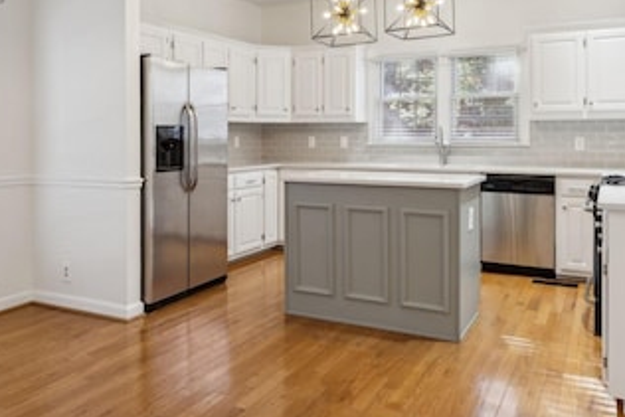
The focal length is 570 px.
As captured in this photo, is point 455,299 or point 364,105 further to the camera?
point 364,105

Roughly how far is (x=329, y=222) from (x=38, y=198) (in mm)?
2309

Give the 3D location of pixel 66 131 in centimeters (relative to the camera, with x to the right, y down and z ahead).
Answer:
(-186, -60, 428)

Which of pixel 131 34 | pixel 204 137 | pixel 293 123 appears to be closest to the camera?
pixel 131 34

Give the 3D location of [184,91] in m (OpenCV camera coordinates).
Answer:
(-1.03, -0.96, 4.52)

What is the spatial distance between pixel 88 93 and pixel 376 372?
2.80 m

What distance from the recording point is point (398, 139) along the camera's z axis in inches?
249

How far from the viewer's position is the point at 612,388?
273 cm

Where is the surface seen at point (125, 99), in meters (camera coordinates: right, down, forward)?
(-1.34, -0.80, 4.02)

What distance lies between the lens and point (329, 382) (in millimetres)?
3125

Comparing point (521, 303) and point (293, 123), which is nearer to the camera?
point (521, 303)

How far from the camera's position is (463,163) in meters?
5.88

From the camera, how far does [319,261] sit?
4052 millimetres

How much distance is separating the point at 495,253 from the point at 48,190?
390 cm

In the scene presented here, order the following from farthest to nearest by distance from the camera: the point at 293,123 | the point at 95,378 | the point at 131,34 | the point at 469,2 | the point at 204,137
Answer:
the point at 293,123 → the point at 469,2 → the point at 204,137 → the point at 131,34 → the point at 95,378

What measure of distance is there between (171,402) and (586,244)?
12.1 ft

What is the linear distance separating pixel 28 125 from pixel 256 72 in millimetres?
2576

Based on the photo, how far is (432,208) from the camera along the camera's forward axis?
11.8 ft

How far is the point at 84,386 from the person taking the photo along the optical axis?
3144mm

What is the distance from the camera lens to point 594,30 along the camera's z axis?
493 cm

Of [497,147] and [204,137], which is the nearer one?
[204,137]

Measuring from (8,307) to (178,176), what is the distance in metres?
1.57

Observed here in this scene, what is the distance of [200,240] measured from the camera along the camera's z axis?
480cm
